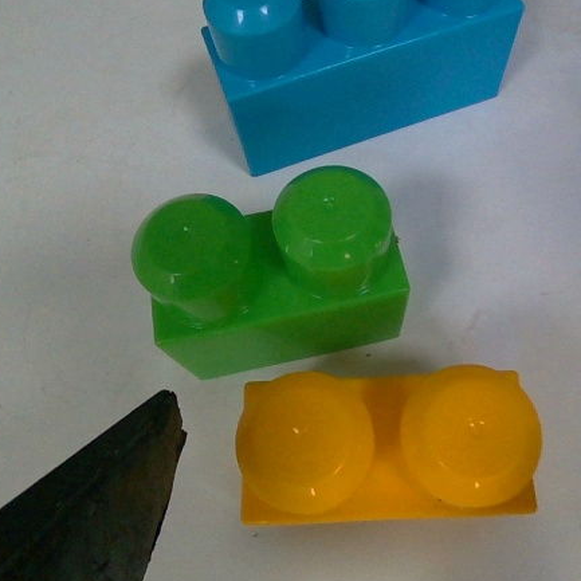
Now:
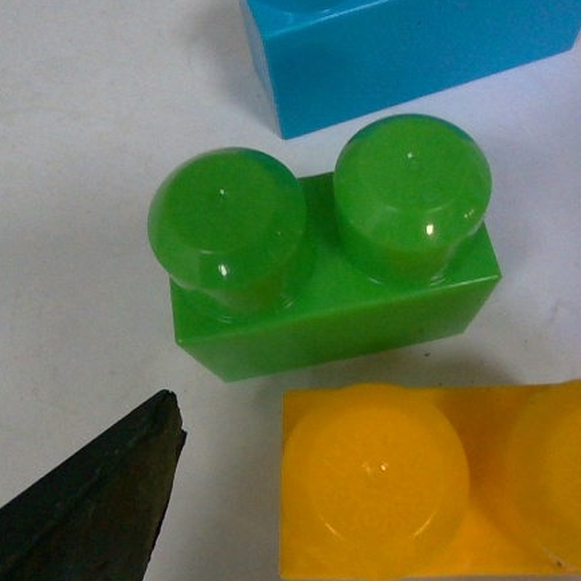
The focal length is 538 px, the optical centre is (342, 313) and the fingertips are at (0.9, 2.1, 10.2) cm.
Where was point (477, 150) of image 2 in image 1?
[380, 194]
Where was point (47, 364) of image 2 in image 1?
[54, 367]
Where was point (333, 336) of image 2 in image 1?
[284, 338]
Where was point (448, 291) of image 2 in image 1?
[371, 301]
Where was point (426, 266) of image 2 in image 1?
[348, 282]
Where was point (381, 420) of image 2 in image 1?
[306, 396]
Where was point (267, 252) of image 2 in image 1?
[222, 274]
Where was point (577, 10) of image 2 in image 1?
[497, 65]
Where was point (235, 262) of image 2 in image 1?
[198, 281]
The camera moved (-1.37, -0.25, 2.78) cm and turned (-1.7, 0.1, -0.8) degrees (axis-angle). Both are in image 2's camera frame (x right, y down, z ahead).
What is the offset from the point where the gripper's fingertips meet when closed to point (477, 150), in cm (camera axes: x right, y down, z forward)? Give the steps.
Same point in image 1: (380, 194)
Lens distortion: small
Without the rotation = (380, 194) rotated by (1.7, -0.1, 0.8) degrees = (381, 178)
Parallax in x = 381 - 477 = -96 px
Pixels from centre = 381 - 342 = 39 px
Depth = (focal length × move right - pixels from centre × move ahead) / parallax = (538 × (-1.37) - 39 × 2.78) / (-96) = (-737.06 - 108.42) / (-96) = -845.48 / (-96) = 8.8 cm
Right of the camera = (x - centre x) × depth / focal length = (477 - 342) × 8.8 / 538 = 2.2 cm
Down from the camera = (y - centre y) × depth / focal length = (150 - 313) × 8.8 / 538 = -2.7 cm
From the fingertips = (right, down, depth) - fingertips = (2.2, -2.7, 8.8) - (0.9, 2.1, 10.2) = (1.3, -4.8, -1.4) cm
Between the fingers? no
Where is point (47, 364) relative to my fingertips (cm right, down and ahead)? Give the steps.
Same point in image 1: (54, 367)
Lens distortion: small
Without the rotation = (54, 367) rotated by (1.7, -0.1, 0.8) degrees = (53, 347)
Parallax in y = 347 - 364 = -17 px
Pixels from centre = 347 - 313 = 34 px
Depth = (focal length × move down - pixels from centre × move ahead) / parallax = (538 × (-0.25) - 34 × 2.78) / (-17) = (-134.5 - 94.52) / (-17) = -229.02 / (-17) = 13.5 cm
Right of the camera = (x - centre x) × depth / focal length = (47 - 342) × 13.5 / 538 = -7.4 cm
Down from the camera = (y - centre y) × depth / focal length = (364 - 313) × 13.5 / 538 = 1.3 cm
From the fingertips = (right, down, depth) - fingertips = (-7.4, 1.3, 13.5) - (0.9, 2.1, 10.2) = (-8.3, -0.8, 3.3) cm
Between the fingers? no
